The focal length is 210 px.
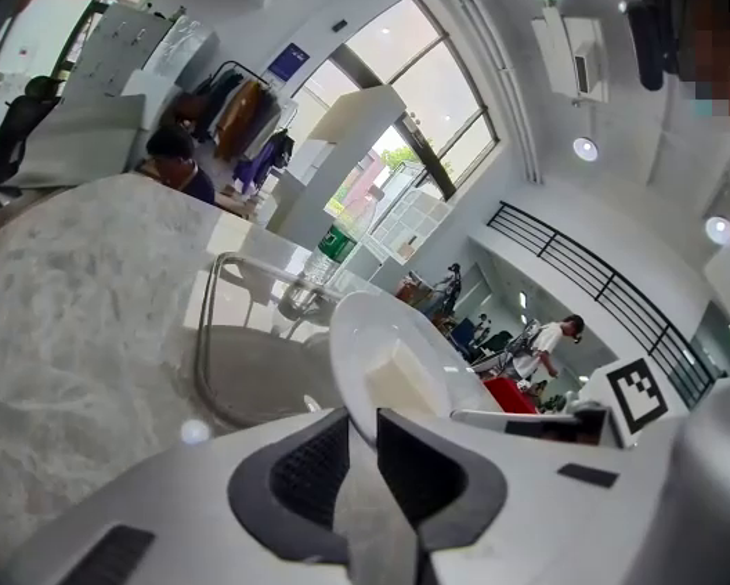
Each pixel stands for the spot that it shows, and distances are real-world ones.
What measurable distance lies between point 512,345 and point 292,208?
2.35 m

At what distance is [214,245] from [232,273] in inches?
2.89

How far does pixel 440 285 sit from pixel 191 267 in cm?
439.6

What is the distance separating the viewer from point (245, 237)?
0.38 m

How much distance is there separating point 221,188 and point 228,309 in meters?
2.57

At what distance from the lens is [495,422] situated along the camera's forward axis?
5.49 inches

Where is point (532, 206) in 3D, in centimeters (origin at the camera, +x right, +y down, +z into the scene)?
(405.2, -212.3, 408.9)

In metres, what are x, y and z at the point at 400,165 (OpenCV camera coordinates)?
(0.704, -2.546, 3.799)

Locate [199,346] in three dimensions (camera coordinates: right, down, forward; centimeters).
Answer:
(-14.4, 4.6, 14.9)

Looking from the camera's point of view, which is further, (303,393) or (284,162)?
(284,162)

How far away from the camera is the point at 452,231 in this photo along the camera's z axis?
4525 millimetres

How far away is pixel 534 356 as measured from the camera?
156.3cm

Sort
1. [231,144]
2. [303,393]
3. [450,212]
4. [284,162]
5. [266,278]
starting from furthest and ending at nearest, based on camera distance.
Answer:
[450,212]
[284,162]
[231,144]
[266,278]
[303,393]

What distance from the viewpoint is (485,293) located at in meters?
6.39

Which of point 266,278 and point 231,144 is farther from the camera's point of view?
point 231,144

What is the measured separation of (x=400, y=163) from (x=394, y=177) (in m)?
0.29

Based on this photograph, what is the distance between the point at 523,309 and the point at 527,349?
15.571ft

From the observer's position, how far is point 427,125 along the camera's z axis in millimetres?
3168

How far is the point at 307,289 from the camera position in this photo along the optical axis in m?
0.38

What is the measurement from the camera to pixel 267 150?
6.649 ft

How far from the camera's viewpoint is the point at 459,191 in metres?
4.12

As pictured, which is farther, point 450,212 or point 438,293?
point 438,293

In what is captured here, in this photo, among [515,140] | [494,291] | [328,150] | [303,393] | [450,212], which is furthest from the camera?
[494,291]
